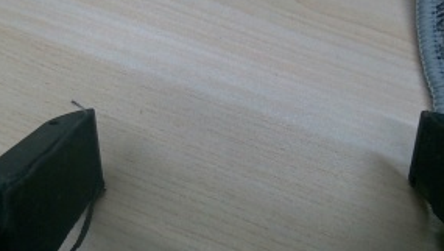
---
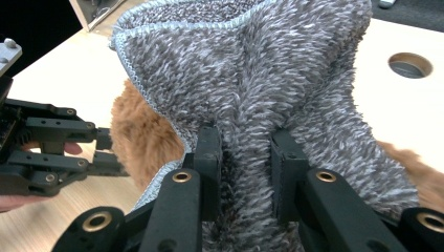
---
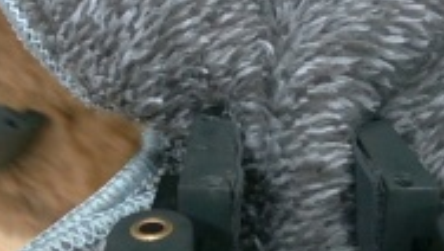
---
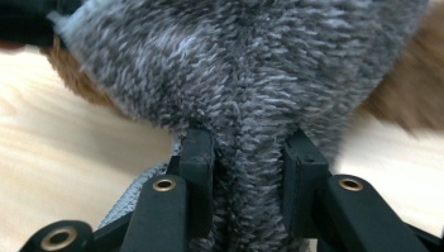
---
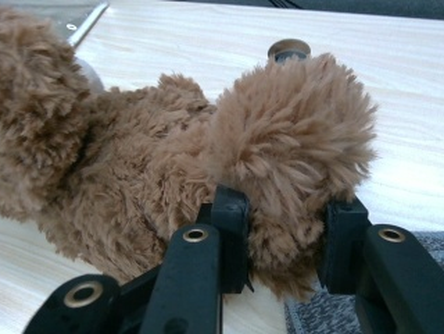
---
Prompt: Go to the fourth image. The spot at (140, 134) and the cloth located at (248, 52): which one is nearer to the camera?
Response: Should be the cloth located at (248, 52).

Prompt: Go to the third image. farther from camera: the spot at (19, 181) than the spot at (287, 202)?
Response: yes

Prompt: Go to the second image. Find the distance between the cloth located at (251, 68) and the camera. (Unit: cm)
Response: Approximately 9.7 cm.

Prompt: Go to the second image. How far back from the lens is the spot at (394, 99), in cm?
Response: Close to 27.5 cm.

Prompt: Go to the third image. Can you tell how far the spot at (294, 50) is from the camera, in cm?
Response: The camera is 9.4 cm from the spot at (294, 50).

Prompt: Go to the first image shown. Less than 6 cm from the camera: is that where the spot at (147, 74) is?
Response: no

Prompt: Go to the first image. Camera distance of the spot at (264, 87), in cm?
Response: Maybe 11.2 cm.

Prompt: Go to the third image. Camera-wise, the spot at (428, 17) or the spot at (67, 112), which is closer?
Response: The spot at (428, 17).

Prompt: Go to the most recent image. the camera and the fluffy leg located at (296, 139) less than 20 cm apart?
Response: yes

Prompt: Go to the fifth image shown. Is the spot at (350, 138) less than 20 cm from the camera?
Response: yes

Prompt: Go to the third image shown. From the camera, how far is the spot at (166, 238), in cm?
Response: 7.1 cm or so.

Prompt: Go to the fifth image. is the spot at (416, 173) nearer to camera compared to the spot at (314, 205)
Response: no

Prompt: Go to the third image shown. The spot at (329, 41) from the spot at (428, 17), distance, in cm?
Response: About 1.7 cm, straight-line.

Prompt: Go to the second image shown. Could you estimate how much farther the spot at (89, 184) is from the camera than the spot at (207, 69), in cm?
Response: That's about 16.9 cm.

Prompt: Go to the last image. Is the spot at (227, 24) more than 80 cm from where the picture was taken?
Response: no

